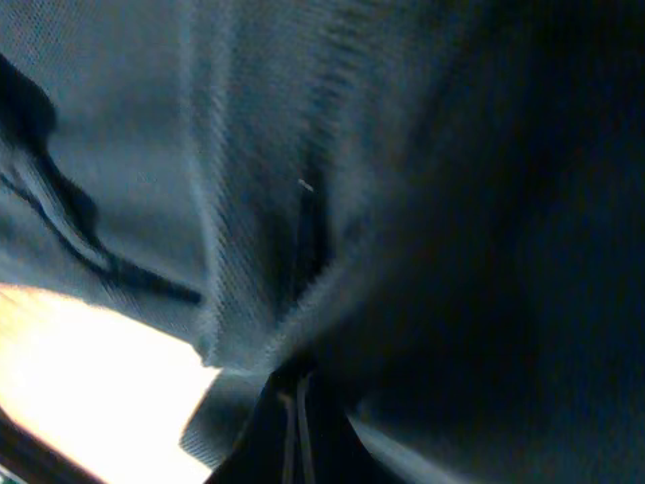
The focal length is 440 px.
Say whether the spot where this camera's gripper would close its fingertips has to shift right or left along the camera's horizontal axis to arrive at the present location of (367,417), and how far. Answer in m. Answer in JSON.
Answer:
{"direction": "right", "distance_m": 0.018}

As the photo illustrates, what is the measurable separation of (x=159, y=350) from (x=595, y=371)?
14.0 centimetres

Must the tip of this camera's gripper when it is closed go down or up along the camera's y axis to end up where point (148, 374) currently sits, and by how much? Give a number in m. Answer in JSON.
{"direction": "down", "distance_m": 0.020}

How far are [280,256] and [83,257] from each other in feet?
0.208

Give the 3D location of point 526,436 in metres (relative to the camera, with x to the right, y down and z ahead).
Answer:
(0.047, 0.045, 0.104)

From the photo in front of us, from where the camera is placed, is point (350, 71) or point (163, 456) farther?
point (163, 456)

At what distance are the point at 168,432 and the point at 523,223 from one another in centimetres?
17.2

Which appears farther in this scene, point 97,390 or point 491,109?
point 97,390

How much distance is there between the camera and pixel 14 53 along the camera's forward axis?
10.1 cm

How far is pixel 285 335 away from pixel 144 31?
0.246ft

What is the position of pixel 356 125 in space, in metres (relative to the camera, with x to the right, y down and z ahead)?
(0.006, -0.023, 0.085)

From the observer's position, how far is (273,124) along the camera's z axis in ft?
0.291

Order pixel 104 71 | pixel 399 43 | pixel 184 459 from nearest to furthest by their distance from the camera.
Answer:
pixel 399 43 < pixel 104 71 < pixel 184 459

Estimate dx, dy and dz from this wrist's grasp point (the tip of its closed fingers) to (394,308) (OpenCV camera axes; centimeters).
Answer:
(2.3, -1.9, 0.5)

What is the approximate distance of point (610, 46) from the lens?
0.237 ft

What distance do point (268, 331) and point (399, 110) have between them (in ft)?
0.192

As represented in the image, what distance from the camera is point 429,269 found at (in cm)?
9.5

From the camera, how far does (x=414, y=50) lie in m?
0.077

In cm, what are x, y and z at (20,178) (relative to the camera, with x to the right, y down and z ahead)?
(-8.1, -1.7, 11.2)

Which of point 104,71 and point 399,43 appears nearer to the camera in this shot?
point 399,43

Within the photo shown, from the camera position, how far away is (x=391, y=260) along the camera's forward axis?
0.094 m

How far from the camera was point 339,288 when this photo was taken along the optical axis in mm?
99

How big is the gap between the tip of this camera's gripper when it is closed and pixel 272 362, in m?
0.015

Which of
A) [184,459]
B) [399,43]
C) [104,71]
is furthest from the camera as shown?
[184,459]

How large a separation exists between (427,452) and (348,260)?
0.182 feet

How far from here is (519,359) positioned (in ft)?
0.326

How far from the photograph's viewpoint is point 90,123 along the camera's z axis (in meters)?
0.105
